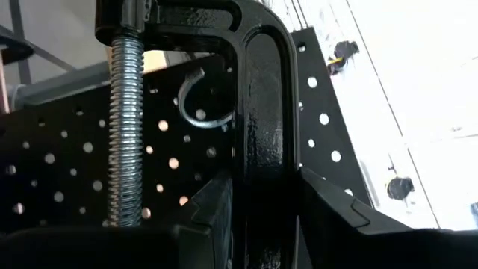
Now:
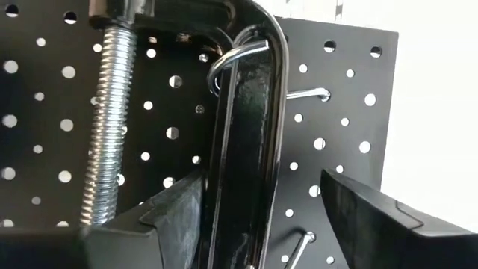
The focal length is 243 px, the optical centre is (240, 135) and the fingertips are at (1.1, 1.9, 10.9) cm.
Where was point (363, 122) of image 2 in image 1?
[326, 140]
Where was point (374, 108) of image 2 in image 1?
[330, 126]
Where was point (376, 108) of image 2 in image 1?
[332, 126]
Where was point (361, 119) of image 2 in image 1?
[324, 138]
